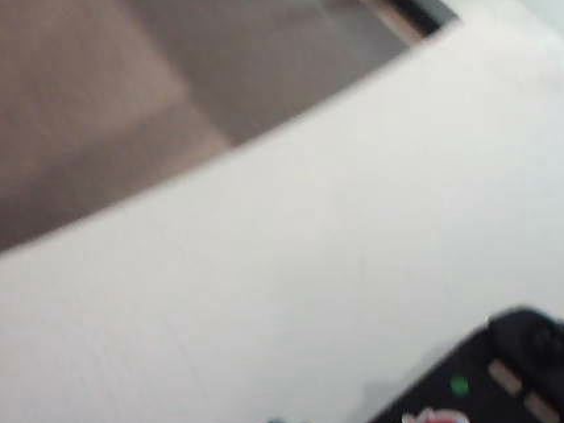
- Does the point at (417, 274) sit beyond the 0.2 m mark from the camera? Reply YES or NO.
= YES.
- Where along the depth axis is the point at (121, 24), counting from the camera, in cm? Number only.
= 150.4
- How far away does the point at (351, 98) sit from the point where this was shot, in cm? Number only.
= 49.2
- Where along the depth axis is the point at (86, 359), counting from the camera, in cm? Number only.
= 34.5
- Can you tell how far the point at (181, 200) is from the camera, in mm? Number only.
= 413
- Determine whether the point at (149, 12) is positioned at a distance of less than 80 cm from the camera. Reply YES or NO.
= NO.
